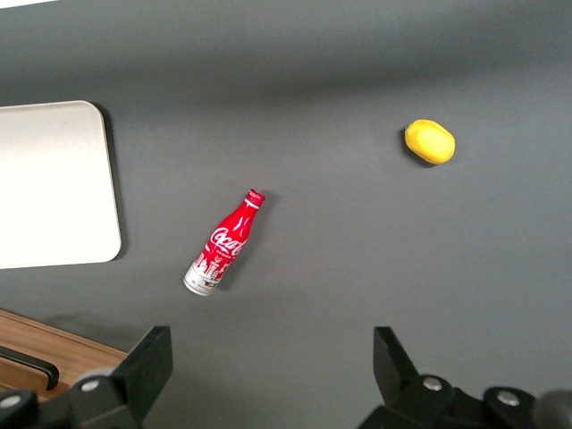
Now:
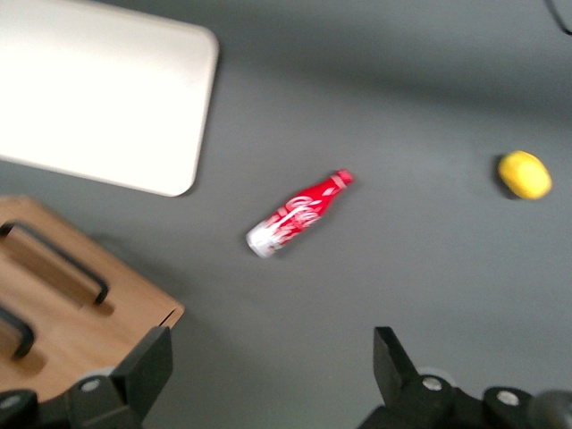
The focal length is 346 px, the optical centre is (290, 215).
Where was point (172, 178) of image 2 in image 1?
[102, 244]
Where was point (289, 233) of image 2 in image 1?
[219, 266]
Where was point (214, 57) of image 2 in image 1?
[103, 123]
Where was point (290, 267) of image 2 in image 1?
[238, 296]
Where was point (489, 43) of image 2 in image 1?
[354, 27]
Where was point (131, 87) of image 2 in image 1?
[38, 172]
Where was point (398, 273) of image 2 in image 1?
[344, 272]
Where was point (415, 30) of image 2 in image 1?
[280, 38]
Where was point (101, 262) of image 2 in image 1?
[58, 343]
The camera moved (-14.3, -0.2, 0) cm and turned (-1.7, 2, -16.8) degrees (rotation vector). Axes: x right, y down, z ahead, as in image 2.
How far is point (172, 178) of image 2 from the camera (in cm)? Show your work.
Same point in image 1: (102, 244)
Lens distortion: small
Corrected for the turn = (102, 244) rotated by (1.7, -2, 16.8) degrees = (87, 176)
Parallax in x = 87 − 172 = -85 px
Pixels from centre = 87 − 290 = -203 px
Depth = (focal length × move right − pixels from centre × move ahead) / parallax = (346 × (-14.3) − (-203) × 0) / (-85) = (-4947.8 − 0) / (-85) = -4947.8 / (-85) = 58.2 cm
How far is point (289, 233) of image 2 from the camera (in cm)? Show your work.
Same point in image 1: (219, 266)
Lens distortion: small
Corrected for the turn = (219, 266) rotated by (1.7, -2, 16.8) degrees = (196, 232)
Parallax in x = 196 − 289 = -93 px
Pixels from centre = 196 − 290 = -94 px
Depth = (focal length × move right − pixels from centre × move ahead) / parallax = (346 × (-14.3) − (-94) × 0) / (-93) = (-4947.8 − 0) / (-93) = -4947.8 / (-93) = 53.2 cm
